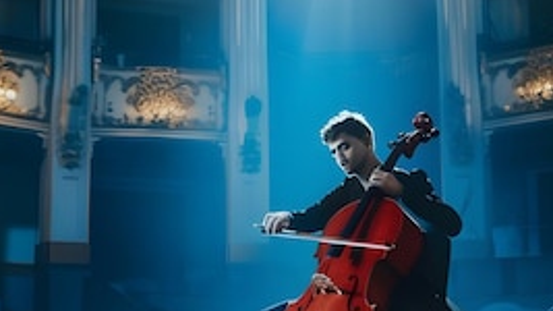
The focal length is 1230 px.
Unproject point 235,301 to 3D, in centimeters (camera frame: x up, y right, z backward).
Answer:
(-207, -59, -1739)

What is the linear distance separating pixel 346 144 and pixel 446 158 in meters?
13.8

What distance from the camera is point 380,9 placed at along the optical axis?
65.7ft

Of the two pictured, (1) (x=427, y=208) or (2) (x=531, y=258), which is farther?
(2) (x=531, y=258)

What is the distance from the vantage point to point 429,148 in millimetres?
19810

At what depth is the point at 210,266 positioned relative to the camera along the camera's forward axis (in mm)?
19473

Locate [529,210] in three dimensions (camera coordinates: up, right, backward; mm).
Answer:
(-880, 4010, -20049)

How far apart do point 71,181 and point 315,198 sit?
4.05 m

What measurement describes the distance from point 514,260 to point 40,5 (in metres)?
7.97

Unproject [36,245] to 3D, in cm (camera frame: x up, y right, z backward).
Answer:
(-137, -364, -1838)

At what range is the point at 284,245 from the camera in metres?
19.0

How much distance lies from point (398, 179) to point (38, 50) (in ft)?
45.9

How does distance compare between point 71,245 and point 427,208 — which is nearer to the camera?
point 427,208

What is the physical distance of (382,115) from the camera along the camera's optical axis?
19655mm

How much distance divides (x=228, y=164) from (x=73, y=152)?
7.89 feet

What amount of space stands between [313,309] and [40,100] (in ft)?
45.5

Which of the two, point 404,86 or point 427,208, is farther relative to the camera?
point 404,86

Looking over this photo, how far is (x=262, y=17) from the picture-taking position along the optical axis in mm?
19163

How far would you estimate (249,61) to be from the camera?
1902cm

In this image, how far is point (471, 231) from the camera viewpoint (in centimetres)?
1842

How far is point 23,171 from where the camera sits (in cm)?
1952
